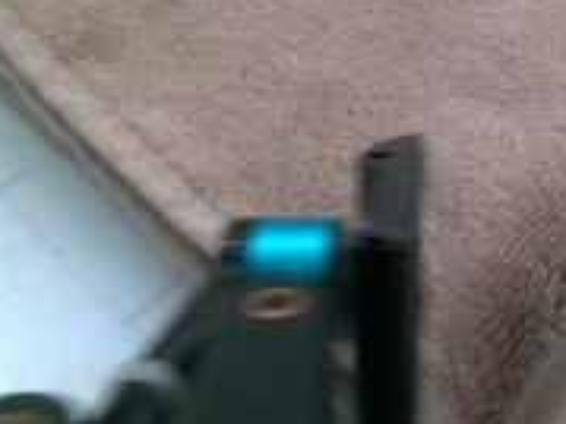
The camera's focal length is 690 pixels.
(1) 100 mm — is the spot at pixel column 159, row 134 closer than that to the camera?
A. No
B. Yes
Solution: A
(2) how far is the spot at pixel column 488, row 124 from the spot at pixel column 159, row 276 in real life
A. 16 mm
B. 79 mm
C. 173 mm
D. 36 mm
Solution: B
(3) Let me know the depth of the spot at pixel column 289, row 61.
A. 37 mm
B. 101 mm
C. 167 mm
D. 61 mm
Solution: C
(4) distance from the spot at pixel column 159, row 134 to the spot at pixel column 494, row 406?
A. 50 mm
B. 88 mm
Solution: B
